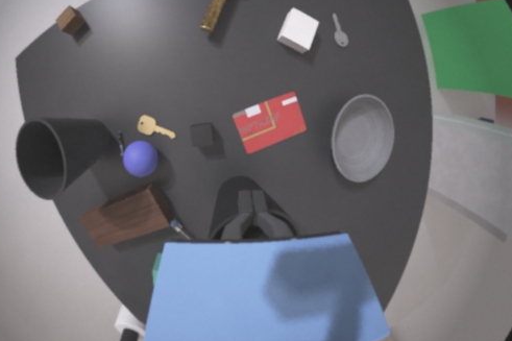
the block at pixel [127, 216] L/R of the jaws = left
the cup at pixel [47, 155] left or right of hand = left
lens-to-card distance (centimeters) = 24.6
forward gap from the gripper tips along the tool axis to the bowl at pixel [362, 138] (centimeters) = 12.8
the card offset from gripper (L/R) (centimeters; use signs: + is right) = 3.6
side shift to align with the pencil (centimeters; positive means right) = -8.3
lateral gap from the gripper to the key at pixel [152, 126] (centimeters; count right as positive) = -10.9
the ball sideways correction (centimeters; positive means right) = -11.3
